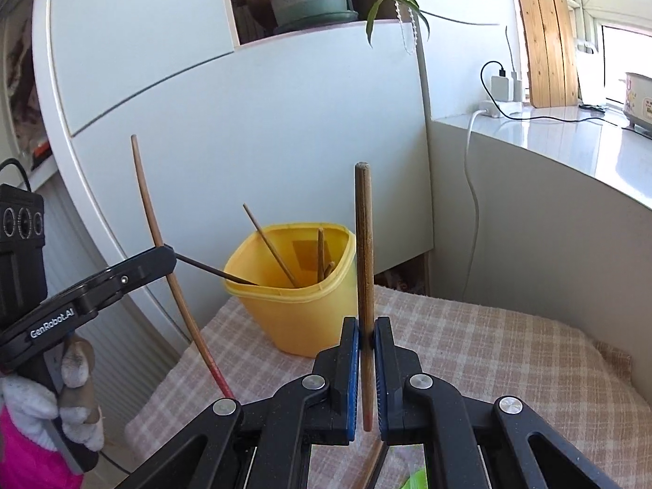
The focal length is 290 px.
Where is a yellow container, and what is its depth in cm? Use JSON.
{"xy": [302, 321], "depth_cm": 29.1}
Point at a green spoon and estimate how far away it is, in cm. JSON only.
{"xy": [417, 482], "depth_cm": 21.2}
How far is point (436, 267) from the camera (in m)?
0.731
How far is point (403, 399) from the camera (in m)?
0.075
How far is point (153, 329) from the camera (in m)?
0.473
